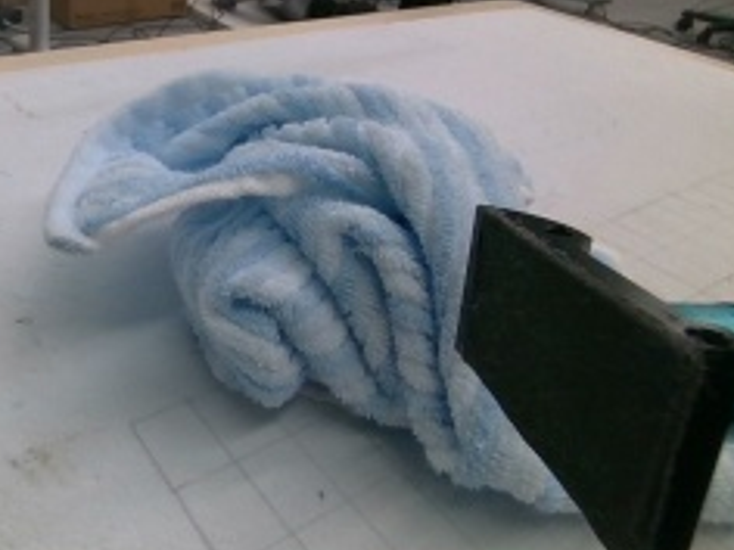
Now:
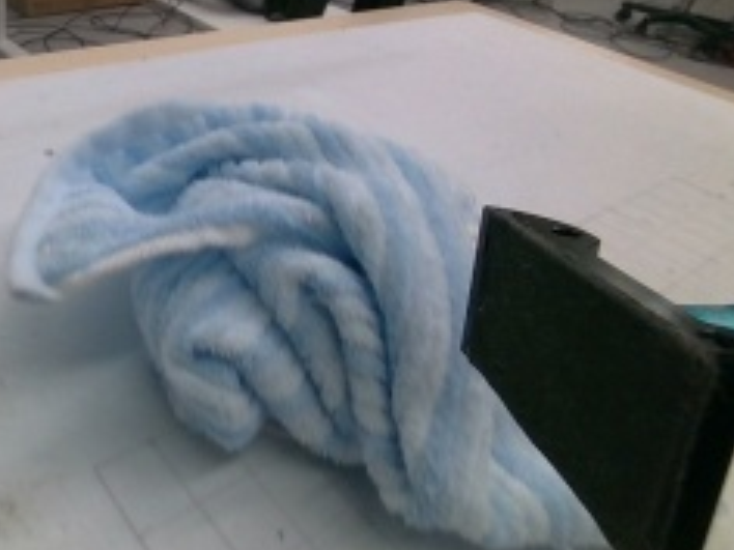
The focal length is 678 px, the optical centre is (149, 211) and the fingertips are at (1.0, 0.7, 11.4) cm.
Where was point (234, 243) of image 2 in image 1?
[275, 193]
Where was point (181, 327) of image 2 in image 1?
[220, 275]
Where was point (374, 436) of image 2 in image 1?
[420, 393]
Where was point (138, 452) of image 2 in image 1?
[175, 410]
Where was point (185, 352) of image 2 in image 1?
[223, 299]
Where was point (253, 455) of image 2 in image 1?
[293, 417]
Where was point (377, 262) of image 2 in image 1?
[423, 212]
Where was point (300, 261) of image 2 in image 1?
[343, 212]
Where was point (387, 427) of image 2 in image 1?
[433, 383]
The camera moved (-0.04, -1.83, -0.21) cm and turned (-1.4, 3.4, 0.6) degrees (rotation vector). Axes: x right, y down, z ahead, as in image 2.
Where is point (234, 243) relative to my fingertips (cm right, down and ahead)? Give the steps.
In image 1: (275, 193)
Lens distortion: small
Corrected for the turn = (275, 193) rotated by (1.4, -3.4, -0.6) degrees = (234, 176)
Disparity in y = 176 - 243 = -67 px
Pixels from centre = 176 - 211 = -35 px
Depth = (focal length * move down - pixels from centre * move ahead) / disparity = (678 * (-1.83) - (-35) * (-0.21)) / (-67) = (-1240.74 - 7.35) / (-67) = -1248.09 / (-67) = 18.6 cm
Right of the camera = (x - centre x) * depth / focal length = (234 - 149) * 18.6 / 678 = 2.3 cm
Down from the camera = (y - centre y) * depth / focal length = (243 - 211) * 18.6 / 678 = 0.9 cm
From the fingertips = (right, down, depth) - fingertips = (2.3, 0.9, 18.6) - (1.0, 0.7, 11.4) = (1.3, 0.2, 7.2) cm
If I closed now, would that point be between the fingertips? no
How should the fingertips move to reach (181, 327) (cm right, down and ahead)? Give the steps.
In image 1: (220, 275)
Lens distortion: small
Corrected for the turn = (220, 275) rotated by (1.4, -3.4, -0.6) degrees = (180, 258)
Disparity in y = 258 - 327 = -69 px
Pixels from centre = 258 - 211 = 47 px
Depth = (focal length * move down - pixels from centre * move ahead) / disparity = (678 * (-1.83) - 47 * (-0.21)) / (-69) = (-1240.74 - (-9.87)) / (-69) = -1230.87 / (-69) = 17.8 cm
Right of the camera = (x - centre x) * depth / focal length = (181 - 149) * 17.8 / 678 = 0.8 cm
Down from the camera = (y - centre y) * depth / focal length = (327 - 211) * 17.8 / 678 = 3.0 cm
From the fingertips = (right, down, depth) - fingertips = (0.8, 3.0, 17.8) - (1.0, 0.7, 11.4) = (-0.2, 2.3, 6.4) cm
If I closed now, would that point be between the fingertips? no
